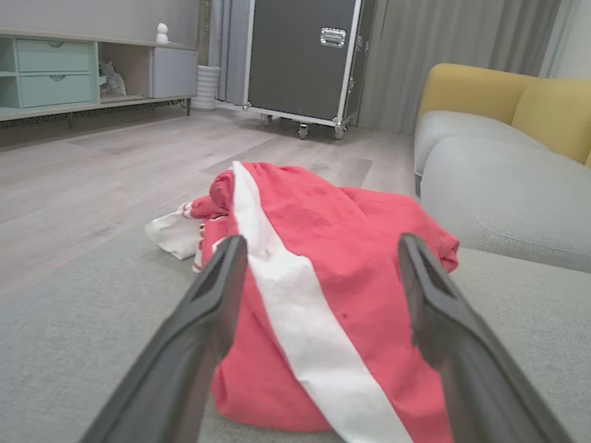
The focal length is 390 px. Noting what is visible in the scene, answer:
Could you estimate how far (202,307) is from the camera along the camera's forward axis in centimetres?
8.0

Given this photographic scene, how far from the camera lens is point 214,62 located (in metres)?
3.623

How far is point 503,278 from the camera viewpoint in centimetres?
39.0

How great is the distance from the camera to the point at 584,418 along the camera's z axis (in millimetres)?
227

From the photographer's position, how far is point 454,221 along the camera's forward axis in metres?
0.771

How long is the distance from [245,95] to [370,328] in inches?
106.51

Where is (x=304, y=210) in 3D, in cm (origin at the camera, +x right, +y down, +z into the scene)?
(0.7, -0.9, 29.2)

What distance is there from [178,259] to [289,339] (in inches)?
7.45

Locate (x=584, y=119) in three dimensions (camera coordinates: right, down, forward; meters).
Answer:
(1.198, -0.426, 1.505)

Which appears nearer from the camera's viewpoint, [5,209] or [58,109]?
[5,209]

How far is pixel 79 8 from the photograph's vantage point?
2.247 m

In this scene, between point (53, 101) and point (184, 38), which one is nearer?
point (53, 101)

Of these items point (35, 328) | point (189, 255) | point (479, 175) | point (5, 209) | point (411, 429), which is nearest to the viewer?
point (411, 429)

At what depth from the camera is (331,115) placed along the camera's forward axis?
8.658 feet

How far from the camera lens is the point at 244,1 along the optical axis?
135.63 inches

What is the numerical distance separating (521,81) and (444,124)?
3.353ft

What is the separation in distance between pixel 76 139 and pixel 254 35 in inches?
51.39

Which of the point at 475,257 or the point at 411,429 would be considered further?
the point at 475,257

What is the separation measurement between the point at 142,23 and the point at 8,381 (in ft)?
10.058

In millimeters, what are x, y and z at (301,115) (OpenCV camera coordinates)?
(41, -737, 2693)

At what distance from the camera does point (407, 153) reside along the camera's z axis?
272.8 centimetres

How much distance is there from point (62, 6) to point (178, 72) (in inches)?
28.82

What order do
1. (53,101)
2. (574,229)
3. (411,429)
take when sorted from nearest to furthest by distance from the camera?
1. (411,429)
2. (574,229)
3. (53,101)
